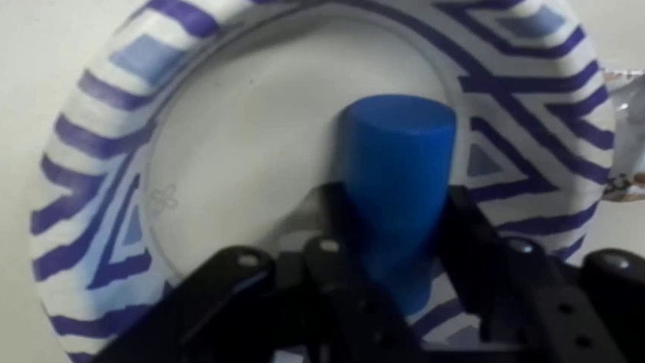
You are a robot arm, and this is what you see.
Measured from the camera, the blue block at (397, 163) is 0.148 m away.
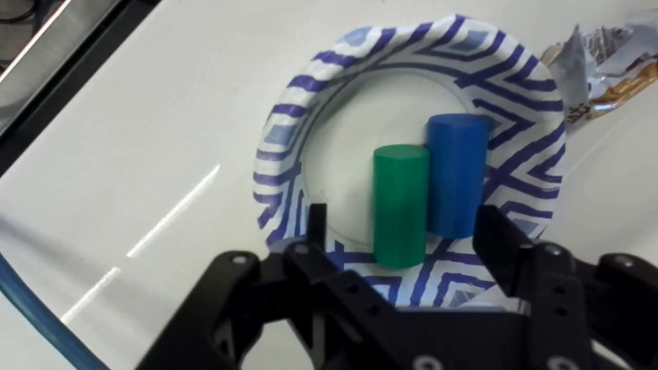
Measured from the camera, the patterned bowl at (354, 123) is 0.194 m away.
